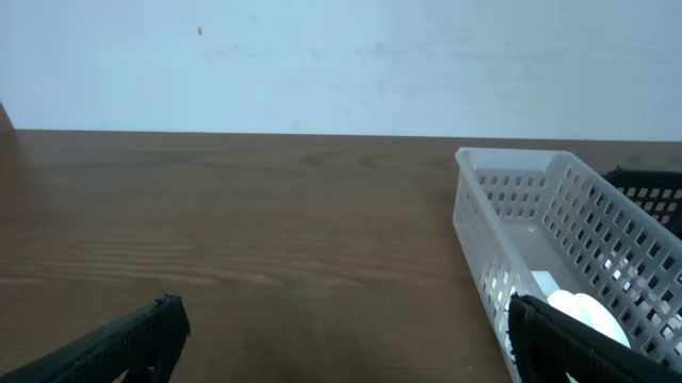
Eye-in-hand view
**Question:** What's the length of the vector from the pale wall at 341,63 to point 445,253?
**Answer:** Approx. 34.1 cm.

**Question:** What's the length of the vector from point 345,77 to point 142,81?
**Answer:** Approx. 32.9 cm.

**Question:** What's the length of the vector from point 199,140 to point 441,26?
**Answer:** Approx. 42.5 cm.

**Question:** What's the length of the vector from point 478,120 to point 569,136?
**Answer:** Approx. 17.5 cm.

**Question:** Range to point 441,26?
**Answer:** Approx. 51.6 cm.

